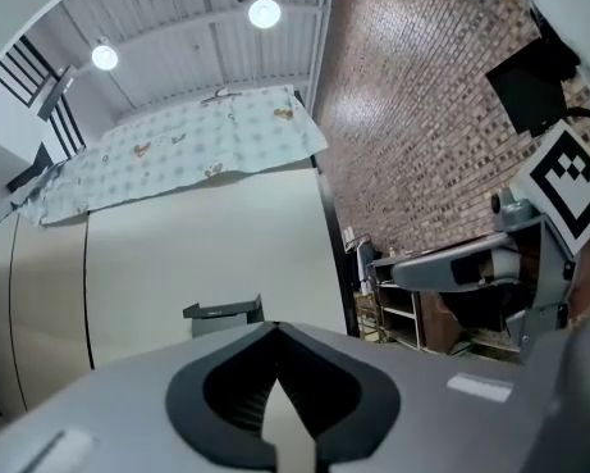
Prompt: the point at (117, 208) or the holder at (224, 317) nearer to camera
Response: The holder at (224, 317).

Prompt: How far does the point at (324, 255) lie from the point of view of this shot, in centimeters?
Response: 53.7 centimeters.

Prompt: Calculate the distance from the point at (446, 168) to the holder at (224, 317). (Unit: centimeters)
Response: 219.8 centimeters.

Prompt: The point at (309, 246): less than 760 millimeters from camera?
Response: Yes.

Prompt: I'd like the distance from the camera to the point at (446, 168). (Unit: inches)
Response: 63.0 inches.

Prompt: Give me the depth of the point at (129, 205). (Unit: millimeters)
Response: 525 millimeters.

